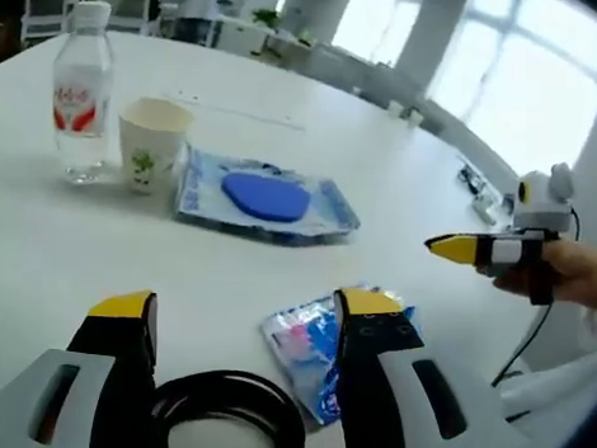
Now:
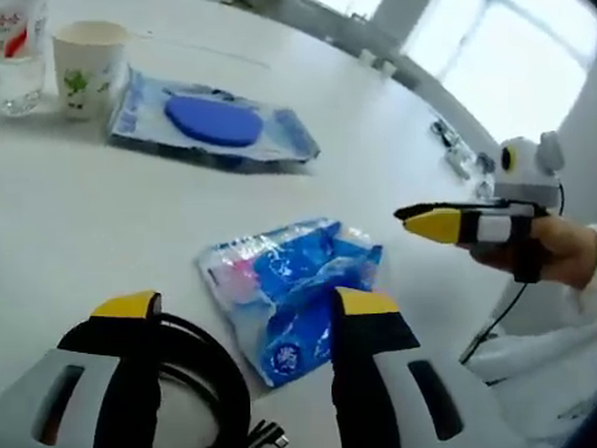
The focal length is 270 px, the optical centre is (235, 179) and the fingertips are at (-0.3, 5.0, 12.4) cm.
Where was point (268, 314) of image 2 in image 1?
[325, 369]
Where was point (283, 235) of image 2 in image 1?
[331, 301]
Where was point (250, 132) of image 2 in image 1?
[300, 207]
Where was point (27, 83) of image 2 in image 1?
[92, 154]
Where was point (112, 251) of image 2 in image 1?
[186, 318]
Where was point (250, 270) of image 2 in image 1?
[305, 332]
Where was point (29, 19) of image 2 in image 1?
[97, 99]
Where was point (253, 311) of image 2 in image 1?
[310, 367]
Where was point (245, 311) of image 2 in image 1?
[303, 367]
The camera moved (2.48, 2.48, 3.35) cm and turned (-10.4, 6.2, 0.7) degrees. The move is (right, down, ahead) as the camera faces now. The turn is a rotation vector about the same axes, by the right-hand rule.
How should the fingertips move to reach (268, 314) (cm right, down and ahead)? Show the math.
Same point in image 1: (325, 369)
Lens distortion: too large to triangulate
Depth ≈ 13.3 cm
Right of the camera ≈ 1.8 cm
Down from the camera ≈ 7.3 cm
Offset = (right, down, depth) - fingertips = (1.8, 7.3, 13.3) - (-0.3, 5.0, 12.4) = (2.1, 2.3, 0.9) cm
If I closed now, would that point be between the fingertips? no
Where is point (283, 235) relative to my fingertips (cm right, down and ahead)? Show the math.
Same point in image 1: (331, 301)
Lens distortion: too large to triangulate
Depth ≈ 20.9 cm
Right of the camera = (x - centre x) · depth / focal length = (283 - 235) · 20.9 / 270 = 3.7 cm
Down from the camera = (y - centre y) · depth / focal length = (235 - 179) · 20.9 / 270 = 4.3 cm
Offset = (right, down, depth) - fingertips = (3.7, 4.3, 20.9) - (-0.3, 5.0, 12.4) = (4.0, -0.7, 8.5) cm
If I closed now, would that point be between the fingertips? no
